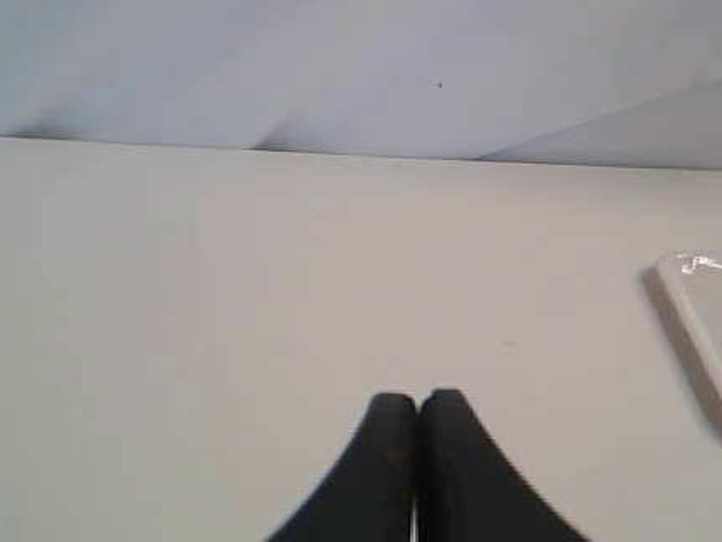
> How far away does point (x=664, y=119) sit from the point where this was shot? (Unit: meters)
0.679 m
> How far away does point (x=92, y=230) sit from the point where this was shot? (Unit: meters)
0.576 m
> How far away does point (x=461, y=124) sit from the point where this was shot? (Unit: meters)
0.689 m
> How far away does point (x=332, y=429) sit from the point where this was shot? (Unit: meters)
0.402 m
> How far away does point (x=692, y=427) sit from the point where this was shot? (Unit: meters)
0.404 m
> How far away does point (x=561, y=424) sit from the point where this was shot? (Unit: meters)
0.406 m
